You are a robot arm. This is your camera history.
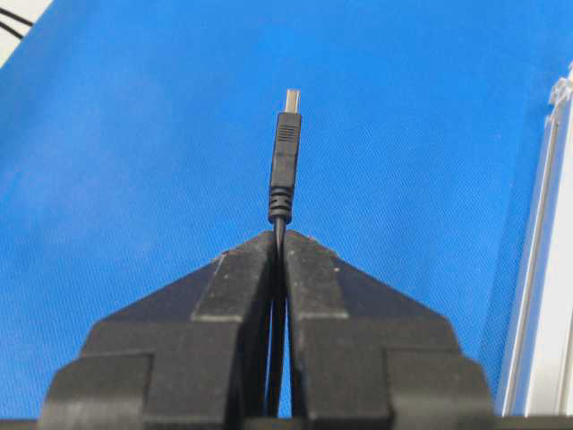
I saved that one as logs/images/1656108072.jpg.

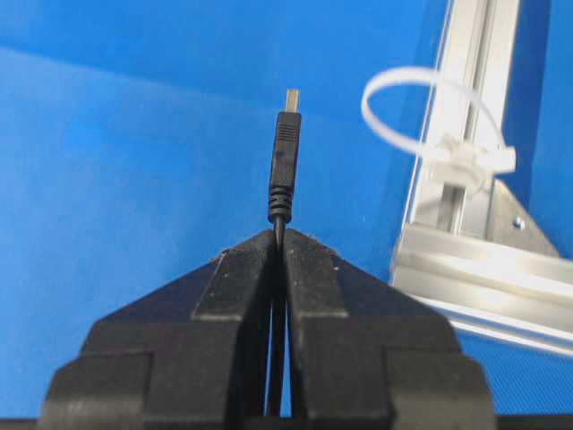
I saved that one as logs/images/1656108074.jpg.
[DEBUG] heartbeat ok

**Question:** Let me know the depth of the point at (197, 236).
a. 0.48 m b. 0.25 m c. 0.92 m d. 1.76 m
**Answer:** b.

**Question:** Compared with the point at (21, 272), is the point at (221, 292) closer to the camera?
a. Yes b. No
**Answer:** a.

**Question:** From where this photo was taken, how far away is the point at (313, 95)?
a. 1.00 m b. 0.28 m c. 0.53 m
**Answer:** b.

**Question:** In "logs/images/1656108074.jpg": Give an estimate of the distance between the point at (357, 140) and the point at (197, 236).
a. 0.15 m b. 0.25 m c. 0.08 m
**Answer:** c.

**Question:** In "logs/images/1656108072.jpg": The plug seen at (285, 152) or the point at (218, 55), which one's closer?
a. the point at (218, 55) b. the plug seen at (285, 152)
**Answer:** b.

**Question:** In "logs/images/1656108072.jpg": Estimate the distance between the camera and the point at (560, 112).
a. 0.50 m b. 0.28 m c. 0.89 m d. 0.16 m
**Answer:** b.

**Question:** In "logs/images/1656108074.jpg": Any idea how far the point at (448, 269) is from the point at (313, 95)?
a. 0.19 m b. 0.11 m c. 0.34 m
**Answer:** b.

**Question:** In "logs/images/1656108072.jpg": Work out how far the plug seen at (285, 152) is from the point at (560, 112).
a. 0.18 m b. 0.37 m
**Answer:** a.

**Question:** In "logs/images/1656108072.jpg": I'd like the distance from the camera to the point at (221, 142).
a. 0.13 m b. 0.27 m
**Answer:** b.

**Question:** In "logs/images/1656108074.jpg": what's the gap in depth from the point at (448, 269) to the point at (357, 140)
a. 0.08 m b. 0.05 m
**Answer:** b.

